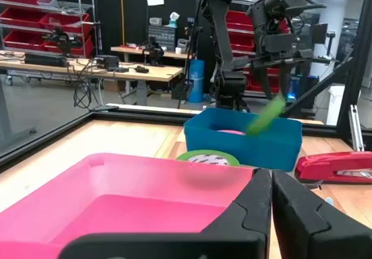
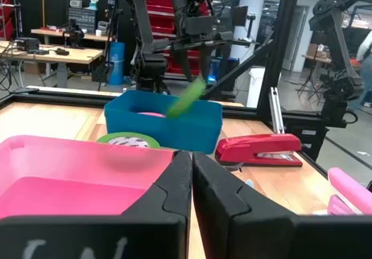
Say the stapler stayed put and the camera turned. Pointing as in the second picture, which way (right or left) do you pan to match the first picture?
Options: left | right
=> left
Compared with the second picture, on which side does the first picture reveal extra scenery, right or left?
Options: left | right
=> left
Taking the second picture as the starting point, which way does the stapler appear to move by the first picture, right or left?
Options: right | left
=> right
